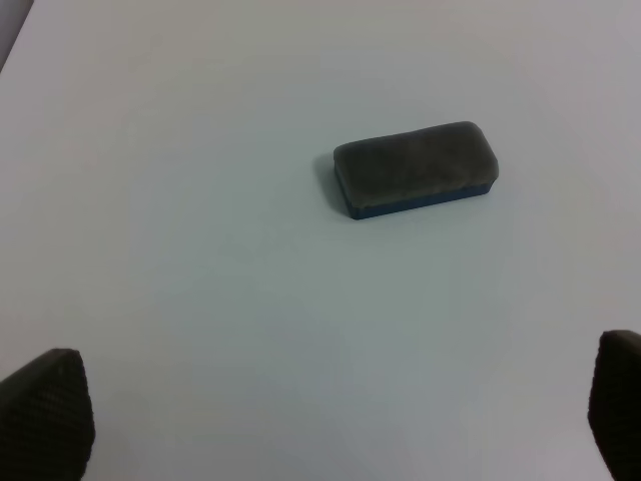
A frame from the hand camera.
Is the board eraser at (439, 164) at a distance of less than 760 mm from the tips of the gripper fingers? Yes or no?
Yes
